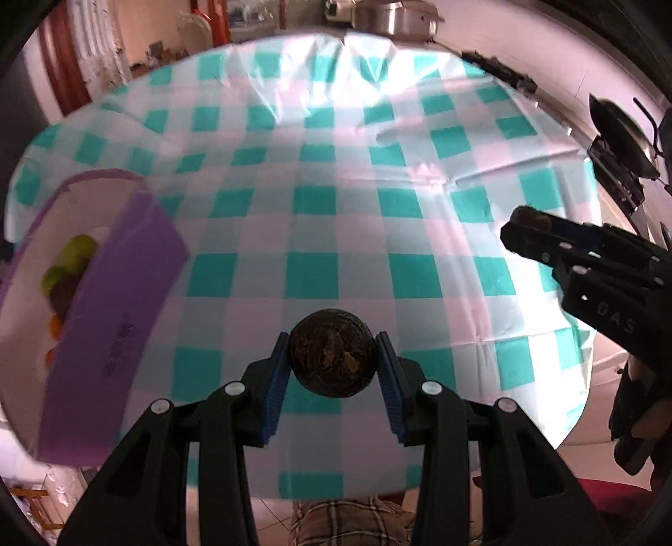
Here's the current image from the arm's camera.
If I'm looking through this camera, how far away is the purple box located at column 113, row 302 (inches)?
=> Looks like 6.5 in.
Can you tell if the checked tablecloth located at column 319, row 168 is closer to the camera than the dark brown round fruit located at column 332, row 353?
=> Nope.
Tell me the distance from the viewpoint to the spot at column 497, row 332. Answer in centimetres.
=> Close to 24.4 cm.
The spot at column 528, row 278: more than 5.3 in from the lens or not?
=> Yep.
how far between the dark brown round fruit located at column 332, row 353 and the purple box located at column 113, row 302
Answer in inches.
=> ~7.9 in
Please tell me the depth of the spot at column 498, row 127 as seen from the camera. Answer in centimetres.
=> Somewhere near 28.0 cm.
